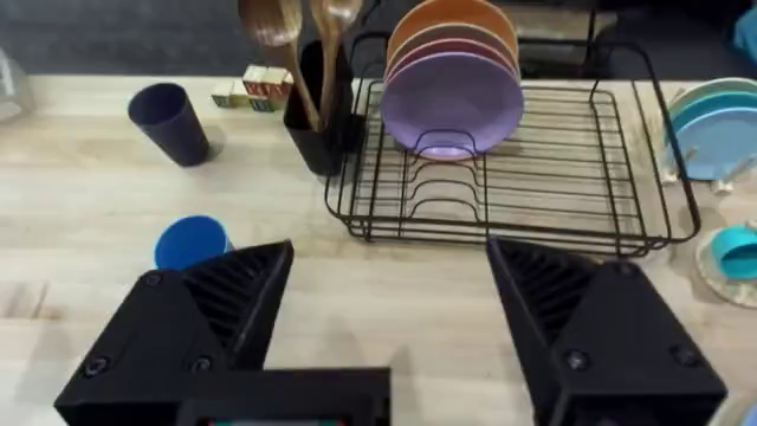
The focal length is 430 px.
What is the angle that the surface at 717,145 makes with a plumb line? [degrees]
About 10°.
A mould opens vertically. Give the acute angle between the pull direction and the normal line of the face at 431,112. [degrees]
About 79°.
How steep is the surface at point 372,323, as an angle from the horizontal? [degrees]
About 0°.
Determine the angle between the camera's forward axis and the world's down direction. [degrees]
About 29°.
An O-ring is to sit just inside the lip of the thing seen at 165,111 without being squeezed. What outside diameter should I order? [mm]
About 70 mm.
